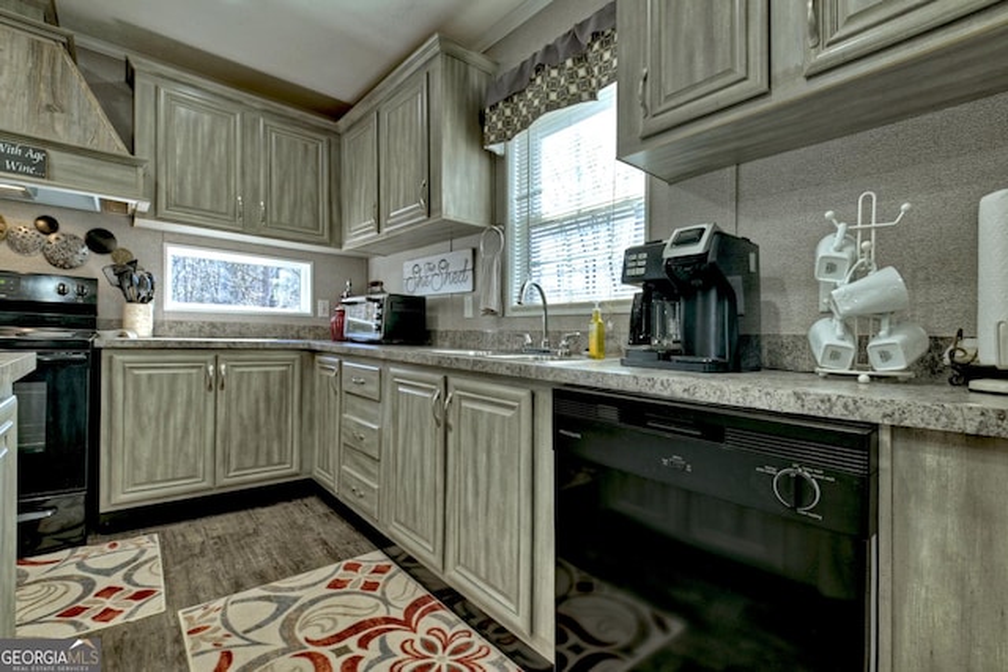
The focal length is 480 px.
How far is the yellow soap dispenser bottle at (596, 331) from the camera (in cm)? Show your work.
Edge pixels: (596, 303), (596, 359)
Physical span ~ 22.4 cm
Apparent span = 359 - 303 = 56 px
Depth = focal length * physical span / apparent span = 480 * 22.4 / 56 = 192.0 cm
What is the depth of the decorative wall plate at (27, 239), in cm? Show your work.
Edge pixels: (4, 240), (44, 240)
Physical span ~ 22.0 cm
Apparent span = 44 - 4 = 40 px
Depth = focal length * physical span / apparent span = 480 * 22.0 / 40 = 264.0 cm
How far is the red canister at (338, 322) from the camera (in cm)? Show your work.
Edge pixels: (338, 303), (337, 341)
Physical span ~ 25.5 cm
Apparent span = sqrt((338 - 337)**2 + (341 - 303)**2) = 38 px
Depth = focal length * physical span / apparent span = 480 * 25.5 / 38 = 322.1 cm
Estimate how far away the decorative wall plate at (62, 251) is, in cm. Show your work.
Edge pixels: (40, 251), (89, 251)
Physical span ~ 27.4 cm
Apparent span = 89 - 40 = 49 px
Depth = focal length * physical span / apparent span = 480 * 27.4 / 49 = 268.4 cm
